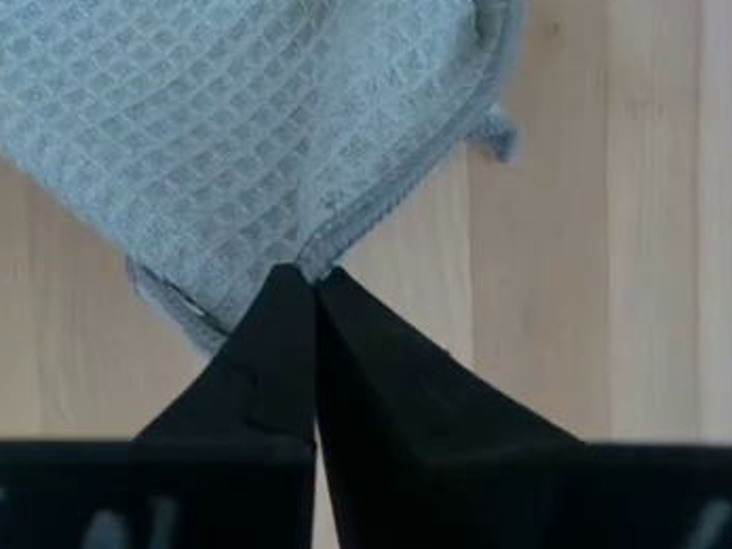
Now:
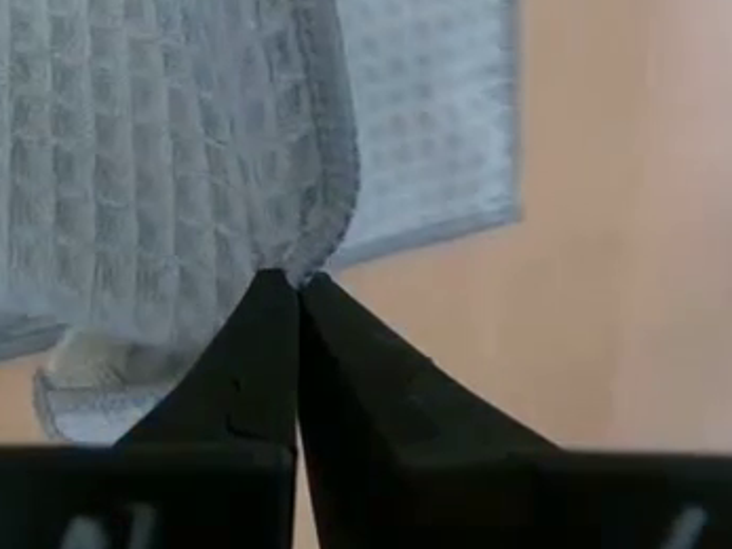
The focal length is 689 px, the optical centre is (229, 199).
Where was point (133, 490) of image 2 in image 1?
on the gripper
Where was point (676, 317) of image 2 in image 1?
out of view
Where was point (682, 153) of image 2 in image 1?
out of view
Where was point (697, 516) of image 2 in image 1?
on the gripper
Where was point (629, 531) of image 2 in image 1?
on the gripper
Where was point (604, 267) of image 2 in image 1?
out of view
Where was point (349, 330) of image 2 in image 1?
on the gripper
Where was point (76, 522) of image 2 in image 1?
on the gripper
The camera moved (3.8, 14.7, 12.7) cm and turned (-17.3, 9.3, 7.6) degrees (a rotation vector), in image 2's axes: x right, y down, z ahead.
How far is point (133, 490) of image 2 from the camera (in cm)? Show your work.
Match in image 1: it moves with the camera, so can't triangulate
Depth by eye ≈ 3.5 cm
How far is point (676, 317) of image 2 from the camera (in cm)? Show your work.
Match in image 1: out of view, so can't triangulate
Depth by eye ≈ 23.5 cm
